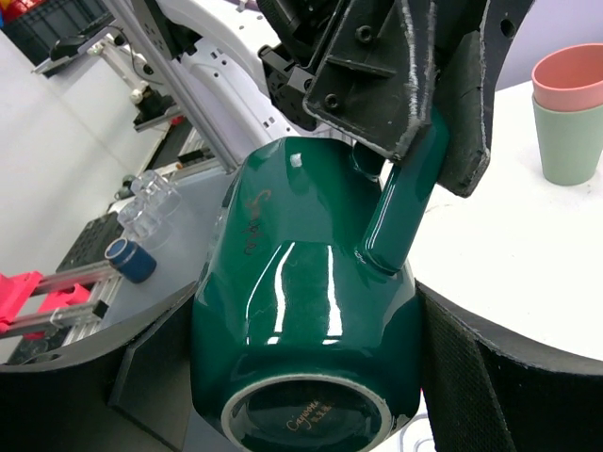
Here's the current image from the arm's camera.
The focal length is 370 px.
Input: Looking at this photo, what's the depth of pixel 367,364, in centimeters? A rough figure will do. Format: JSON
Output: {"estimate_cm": 10}
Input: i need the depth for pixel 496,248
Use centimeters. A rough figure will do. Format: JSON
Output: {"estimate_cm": 48}
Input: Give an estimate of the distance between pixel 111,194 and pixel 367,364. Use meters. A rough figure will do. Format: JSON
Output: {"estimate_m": 3.05}
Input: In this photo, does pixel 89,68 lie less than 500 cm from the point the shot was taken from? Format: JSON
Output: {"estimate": true}
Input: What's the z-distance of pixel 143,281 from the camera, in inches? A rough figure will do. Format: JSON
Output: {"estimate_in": 30}
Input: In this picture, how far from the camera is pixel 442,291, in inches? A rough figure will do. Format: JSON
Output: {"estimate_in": 19}
